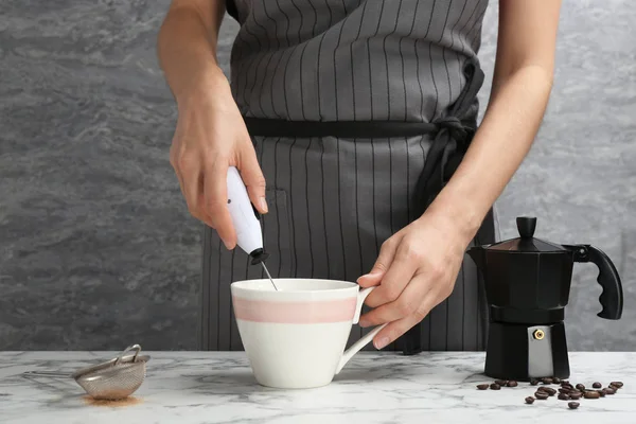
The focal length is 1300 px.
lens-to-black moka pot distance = 1.38 m.
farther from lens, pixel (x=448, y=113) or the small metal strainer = Pixel (x=448, y=113).
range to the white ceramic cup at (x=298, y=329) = 1.30 m.
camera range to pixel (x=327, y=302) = 1.31 m.
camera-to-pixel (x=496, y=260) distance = 1.39 m.
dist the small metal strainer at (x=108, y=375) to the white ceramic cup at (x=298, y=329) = 0.19 m.
